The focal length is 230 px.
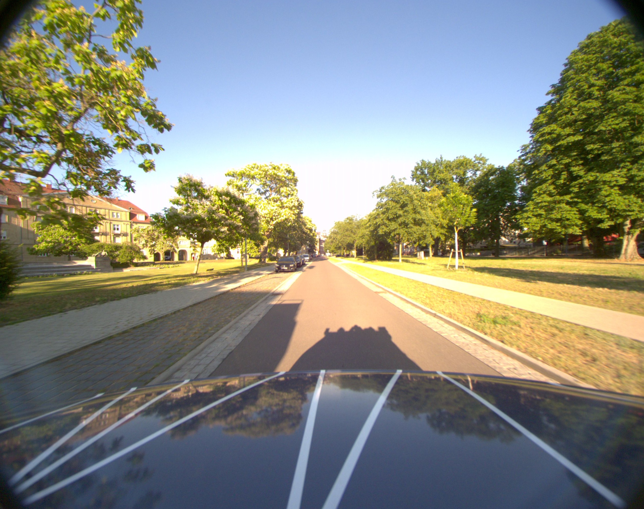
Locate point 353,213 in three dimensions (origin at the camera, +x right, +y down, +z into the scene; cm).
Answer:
(742, -1051, 5509)

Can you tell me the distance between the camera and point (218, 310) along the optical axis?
23.3 ft

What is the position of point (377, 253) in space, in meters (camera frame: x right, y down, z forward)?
(8.39, -0.51, 35.13)

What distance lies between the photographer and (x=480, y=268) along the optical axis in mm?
16301

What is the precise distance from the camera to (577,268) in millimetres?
14470

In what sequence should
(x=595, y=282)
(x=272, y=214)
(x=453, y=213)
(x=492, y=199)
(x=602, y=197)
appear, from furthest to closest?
1. (x=492, y=199)
2. (x=272, y=214)
3. (x=602, y=197)
4. (x=453, y=213)
5. (x=595, y=282)

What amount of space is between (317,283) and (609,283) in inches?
475

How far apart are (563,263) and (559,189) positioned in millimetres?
8878

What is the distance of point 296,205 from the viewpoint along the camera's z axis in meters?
31.4

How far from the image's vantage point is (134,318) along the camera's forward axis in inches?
236

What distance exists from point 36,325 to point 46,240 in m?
65.5

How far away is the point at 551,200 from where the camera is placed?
19.1 metres

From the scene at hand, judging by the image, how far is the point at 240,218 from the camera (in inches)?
507

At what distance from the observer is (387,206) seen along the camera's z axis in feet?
77.4

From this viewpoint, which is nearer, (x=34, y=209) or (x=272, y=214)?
(x=34, y=209)

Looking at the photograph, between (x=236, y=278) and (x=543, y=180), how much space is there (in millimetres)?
26830

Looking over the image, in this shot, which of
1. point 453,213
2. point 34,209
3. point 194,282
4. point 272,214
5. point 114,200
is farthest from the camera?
point 272,214

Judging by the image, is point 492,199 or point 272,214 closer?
point 272,214

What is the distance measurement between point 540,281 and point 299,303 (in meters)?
9.98

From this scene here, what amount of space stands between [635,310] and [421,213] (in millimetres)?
17537

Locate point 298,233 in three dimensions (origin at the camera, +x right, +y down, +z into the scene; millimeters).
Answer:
(-7570, -7179, 69353)

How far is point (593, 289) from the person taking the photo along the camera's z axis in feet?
23.5

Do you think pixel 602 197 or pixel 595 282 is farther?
pixel 602 197
